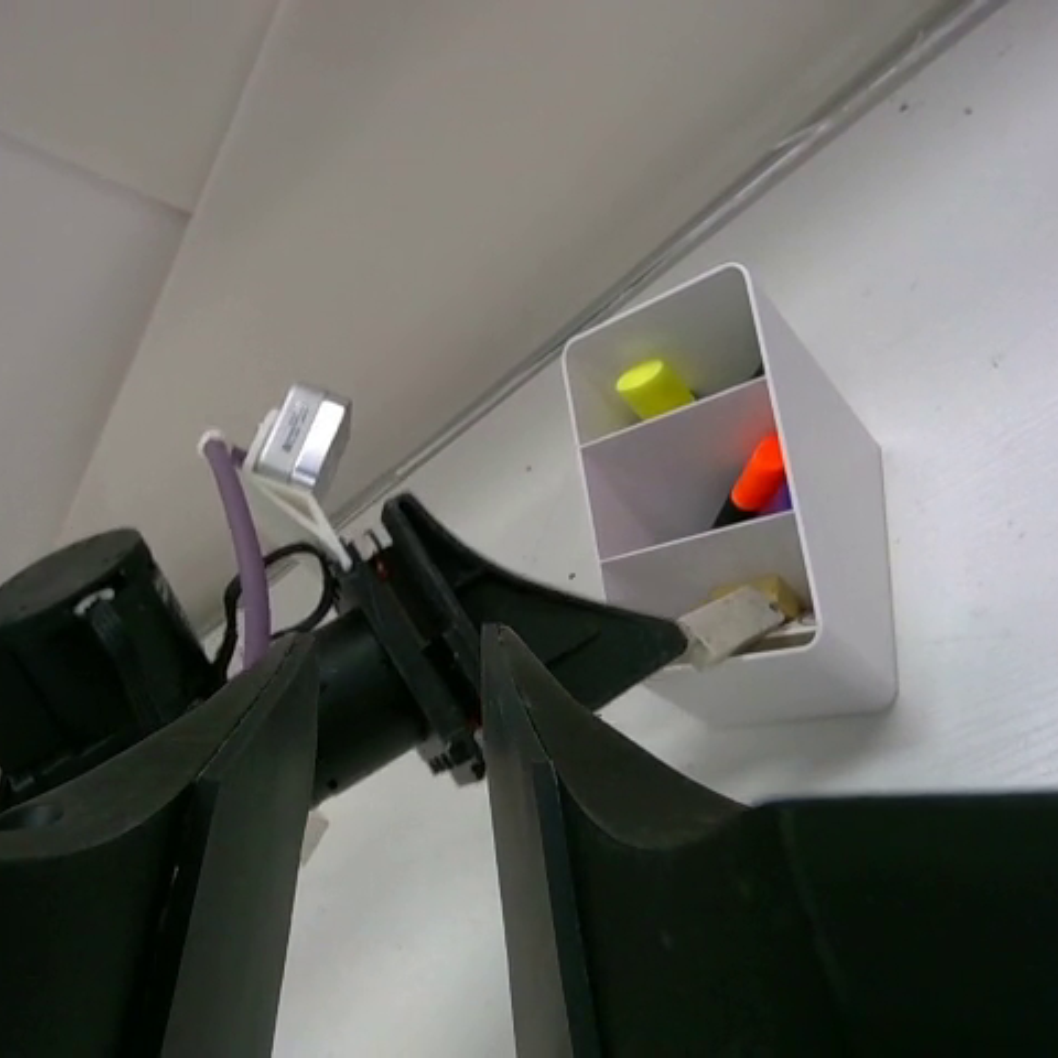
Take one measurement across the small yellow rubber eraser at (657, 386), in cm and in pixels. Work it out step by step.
Physical size ≈ 2.5 cm
Opposite edges: (632, 405), (676, 373)
Apparent size = √((676 − 632)² + (405 − 373)²) = 54 px
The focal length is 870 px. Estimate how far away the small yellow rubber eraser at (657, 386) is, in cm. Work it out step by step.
Distance from the camera = focal length × physical size ÷ apparent size = 870 × 2.5 ÷ 54 = 40.3 cm
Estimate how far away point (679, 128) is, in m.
0.586
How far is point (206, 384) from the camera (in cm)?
71.0
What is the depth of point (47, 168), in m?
0.565
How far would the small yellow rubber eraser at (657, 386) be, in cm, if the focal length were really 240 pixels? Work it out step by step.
Distance from the camera = focal length × physical size ÷ apparent size = 240 × 2.5 ÷ 54 = 11.1 cm
